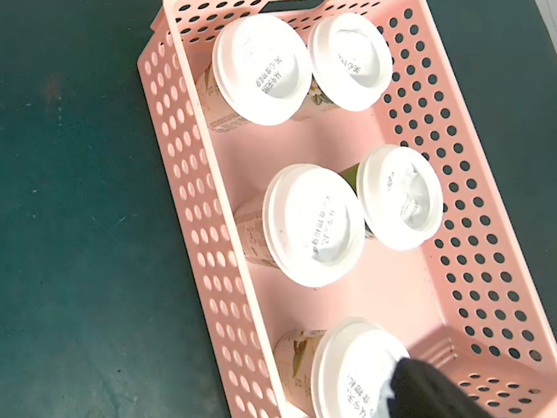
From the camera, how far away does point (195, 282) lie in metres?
0.316

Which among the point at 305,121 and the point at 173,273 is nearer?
the point at 173,273

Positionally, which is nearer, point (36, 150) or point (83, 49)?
point (36, 150)

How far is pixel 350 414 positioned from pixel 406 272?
7.12 inches

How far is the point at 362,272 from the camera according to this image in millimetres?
409

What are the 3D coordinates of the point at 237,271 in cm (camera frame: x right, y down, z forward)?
(-2.6, 3.2, 26.0)

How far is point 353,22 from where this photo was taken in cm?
33.1

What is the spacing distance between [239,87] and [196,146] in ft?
0.149

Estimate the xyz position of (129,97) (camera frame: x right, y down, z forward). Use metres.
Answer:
(-0.111, -0.077, 0.301)

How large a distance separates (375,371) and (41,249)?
0.717 feet

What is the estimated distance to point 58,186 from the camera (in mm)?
265

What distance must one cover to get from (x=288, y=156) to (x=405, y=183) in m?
0.092

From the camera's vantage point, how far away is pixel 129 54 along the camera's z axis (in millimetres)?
305

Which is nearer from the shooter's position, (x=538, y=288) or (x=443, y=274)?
(x=443, y=274)

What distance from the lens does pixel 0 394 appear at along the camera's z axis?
23.7cm

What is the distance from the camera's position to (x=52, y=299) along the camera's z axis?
0.258 metres

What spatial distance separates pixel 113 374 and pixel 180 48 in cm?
19.5

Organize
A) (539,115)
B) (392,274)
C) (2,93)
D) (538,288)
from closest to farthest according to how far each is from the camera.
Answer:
(2,93) → (392,274) → (538,288) → (539,115)

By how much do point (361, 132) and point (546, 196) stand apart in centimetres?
29.5

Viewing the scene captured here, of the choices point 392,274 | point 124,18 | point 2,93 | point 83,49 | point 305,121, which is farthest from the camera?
point 392,274

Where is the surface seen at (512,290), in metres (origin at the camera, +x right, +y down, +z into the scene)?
(0.178, 0.055, 0.408)

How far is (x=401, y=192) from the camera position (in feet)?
1.113

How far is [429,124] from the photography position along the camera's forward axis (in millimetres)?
415
